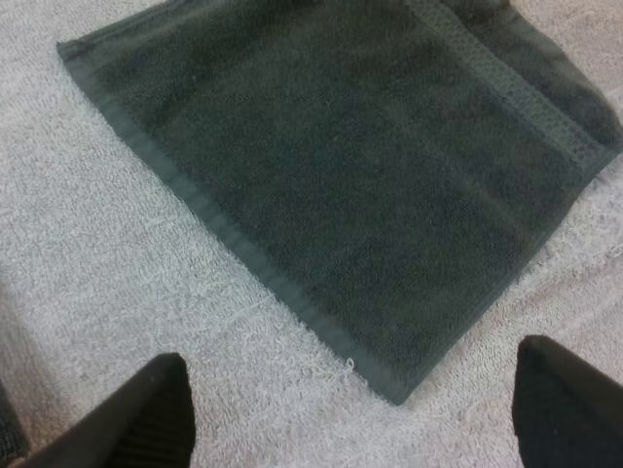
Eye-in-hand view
In this image, the depth of the spot at (188, 226) is roughly 305 millimeters.
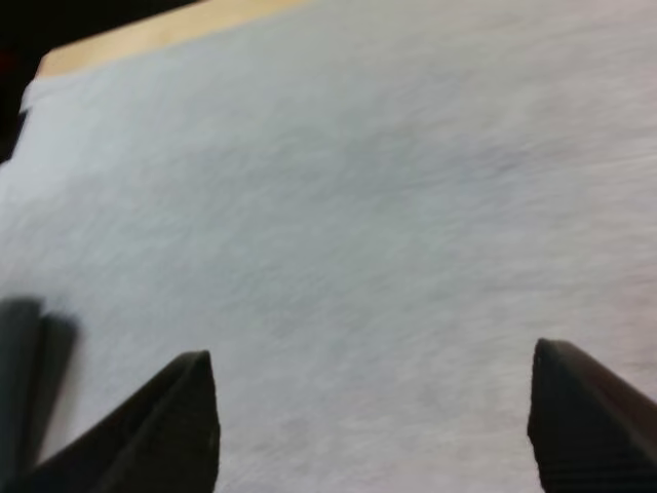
In this image, the depth of the spot at (216, 274) is roughly 507 millimeters.
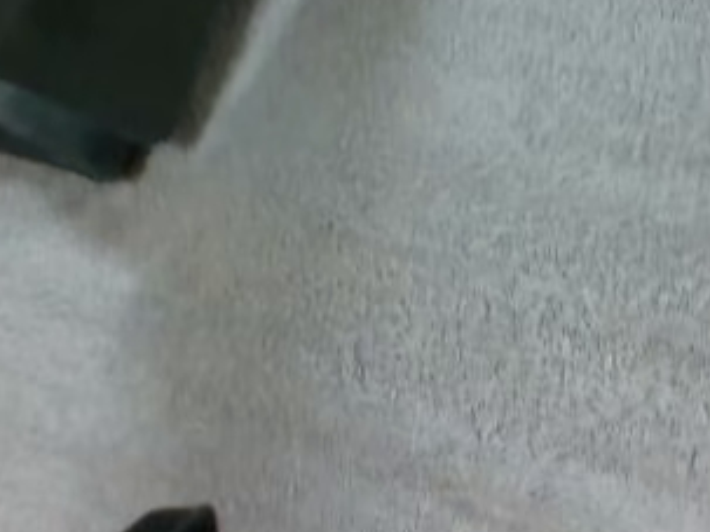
In this image, the depth of the spot at (1, 394) is roughly 587 millimeters.
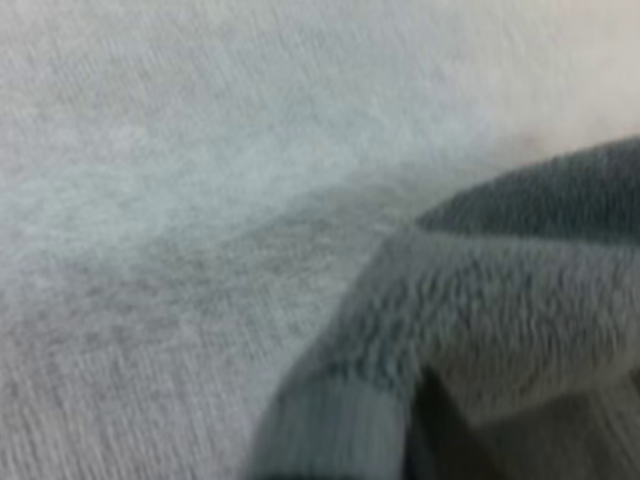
In this image, the depth of the spot at (314, 54) is roughly 248 millimeters.
